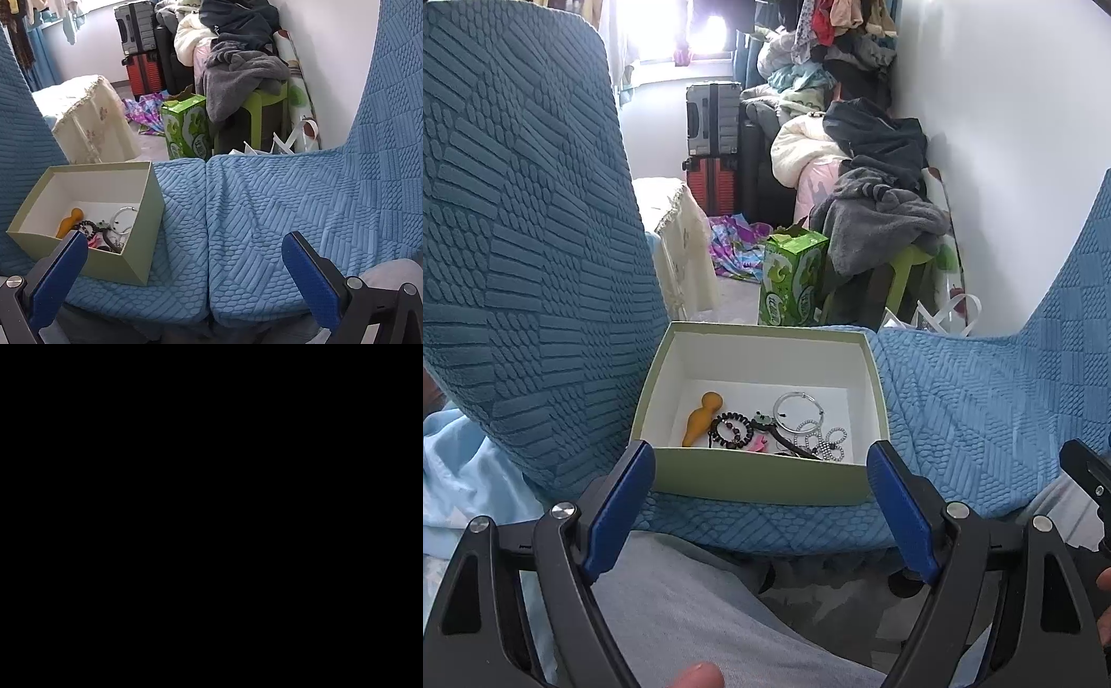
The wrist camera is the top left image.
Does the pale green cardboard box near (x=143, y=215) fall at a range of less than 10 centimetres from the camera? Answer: No
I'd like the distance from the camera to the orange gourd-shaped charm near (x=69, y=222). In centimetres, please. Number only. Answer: 39.9
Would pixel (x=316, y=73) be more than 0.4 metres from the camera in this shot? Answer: Yes
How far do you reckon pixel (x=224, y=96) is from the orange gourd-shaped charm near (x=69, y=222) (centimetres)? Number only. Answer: 64.3
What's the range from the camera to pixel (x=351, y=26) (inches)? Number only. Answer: 19.1
